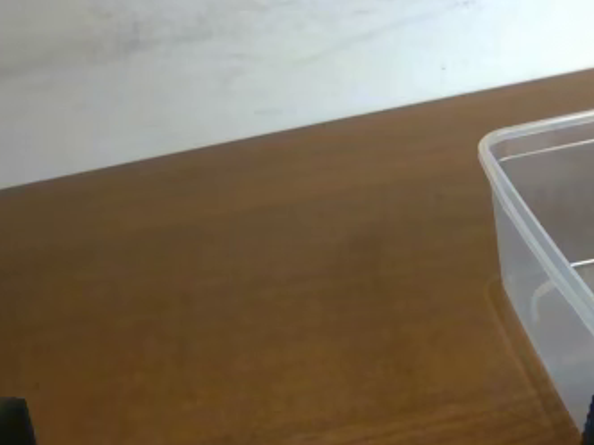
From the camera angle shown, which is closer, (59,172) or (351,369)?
(351,369)

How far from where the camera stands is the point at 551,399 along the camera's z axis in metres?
0.284

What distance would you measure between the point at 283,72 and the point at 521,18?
0.800 feet

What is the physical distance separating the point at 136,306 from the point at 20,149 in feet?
0.994

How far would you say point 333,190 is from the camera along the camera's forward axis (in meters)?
0.500

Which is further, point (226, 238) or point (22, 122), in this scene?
point (22, 122)

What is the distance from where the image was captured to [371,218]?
0.451m

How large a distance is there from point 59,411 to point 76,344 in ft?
0.193

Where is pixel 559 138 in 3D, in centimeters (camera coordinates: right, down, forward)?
(14.2, -4.6, 31.0)

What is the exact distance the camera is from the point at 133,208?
1.792 ft

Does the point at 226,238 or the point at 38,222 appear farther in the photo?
the point at 38,222

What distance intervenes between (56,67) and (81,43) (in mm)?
37

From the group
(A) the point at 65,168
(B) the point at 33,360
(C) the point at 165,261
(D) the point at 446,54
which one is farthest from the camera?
(A) the point at 65,168

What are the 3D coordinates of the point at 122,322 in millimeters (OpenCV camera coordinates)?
(-121, 69, 407)

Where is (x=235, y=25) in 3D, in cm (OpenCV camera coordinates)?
(-6.0, -19.2, 56.6)

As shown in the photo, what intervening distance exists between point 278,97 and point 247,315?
292 millimetres

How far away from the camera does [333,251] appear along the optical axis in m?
0.425

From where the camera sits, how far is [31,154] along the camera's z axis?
626 millimetres

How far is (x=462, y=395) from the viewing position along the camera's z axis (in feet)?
0.976

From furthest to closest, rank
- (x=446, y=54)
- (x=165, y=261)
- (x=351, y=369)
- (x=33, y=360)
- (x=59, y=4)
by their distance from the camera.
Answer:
(x=446, y=54)
(x=59, y=4)
(x=165, y=261)
(x=33, y=360)
(x=351, y=369)

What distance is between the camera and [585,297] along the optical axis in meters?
0.208

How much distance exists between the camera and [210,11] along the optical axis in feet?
1.831

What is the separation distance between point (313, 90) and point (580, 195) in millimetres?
331
